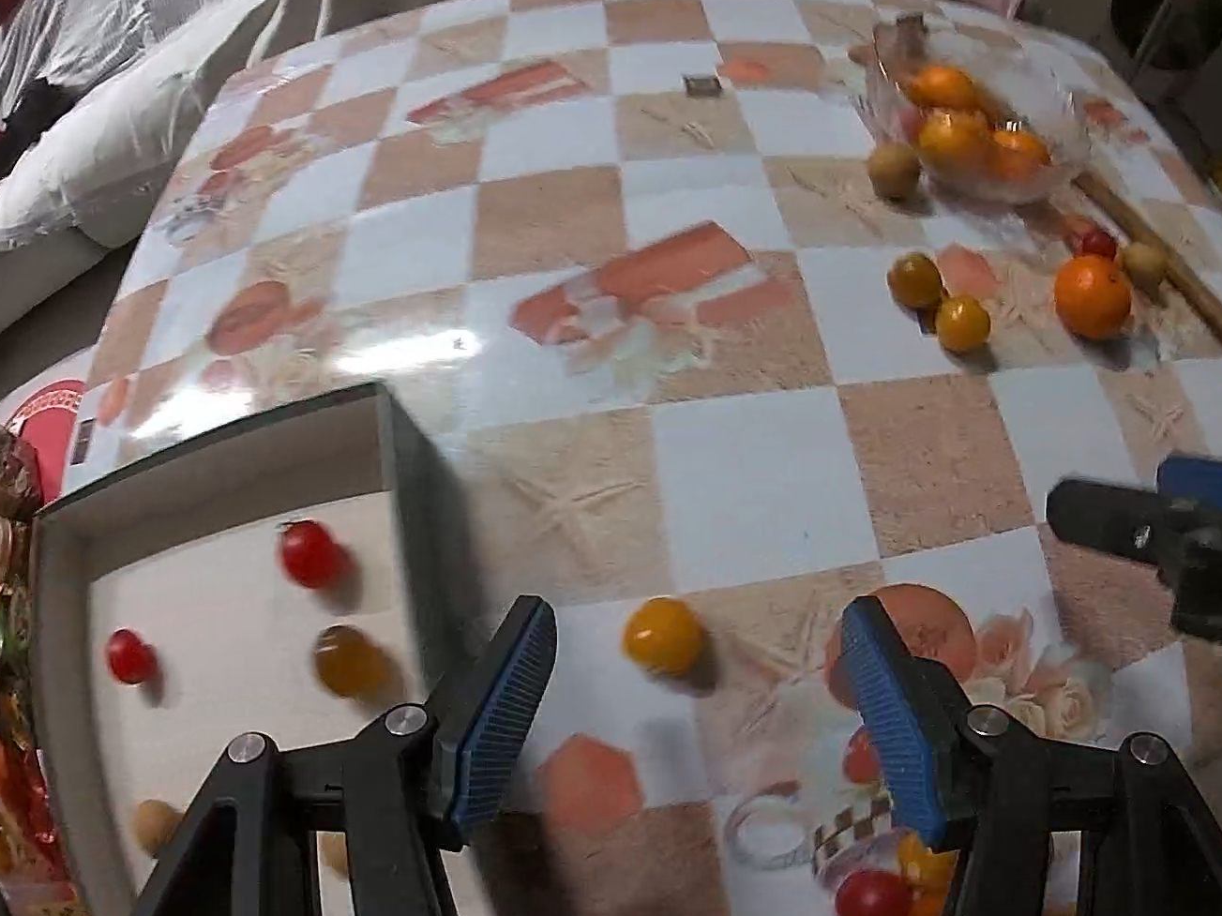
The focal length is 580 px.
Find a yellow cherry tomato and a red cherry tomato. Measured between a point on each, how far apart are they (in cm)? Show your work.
Yellow cherry tomato: at (663, 635), depth ≈ 15.0 cm
Red cherry tomato: at (871, 901), depth ≈ 12.2 cm
Offset across the image ≈ 9.6 cm
Depth offset = 15.0 - 12.2 = 2.8 cm
Distance = sqrt(offset across the image^2 + depth offset^2) = sqrt(9.6^2 + 2.8^2) = 10.0 cm
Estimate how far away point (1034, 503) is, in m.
0.187
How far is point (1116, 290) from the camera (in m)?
0.194
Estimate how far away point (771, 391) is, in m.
0.198
